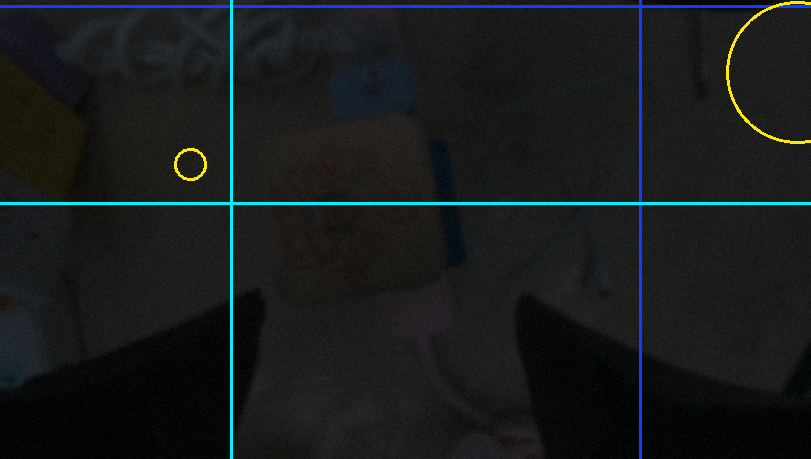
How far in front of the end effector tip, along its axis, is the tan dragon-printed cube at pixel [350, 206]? Along the tool axis, the tan dragon-printed cube at pixel [350, 206] sits beyond the tool tip by 1.1 centimeters.
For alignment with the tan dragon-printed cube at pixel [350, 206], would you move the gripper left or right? The lateral correction needed for the tan dragon-printed cube at pixel [350, 206] is to the left.
